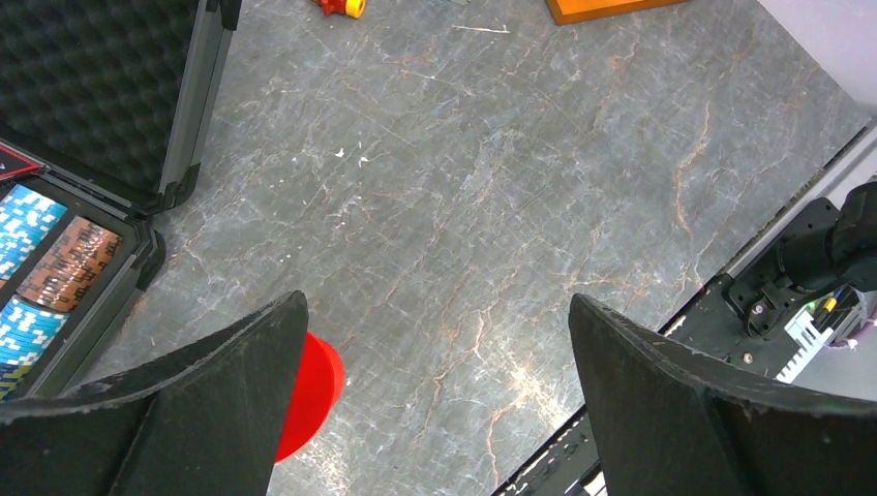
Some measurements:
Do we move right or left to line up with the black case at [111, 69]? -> Left.
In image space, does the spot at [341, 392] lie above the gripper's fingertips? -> No.
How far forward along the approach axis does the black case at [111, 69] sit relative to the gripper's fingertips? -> 9.7 in.
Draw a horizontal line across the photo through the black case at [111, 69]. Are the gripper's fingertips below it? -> Yes.
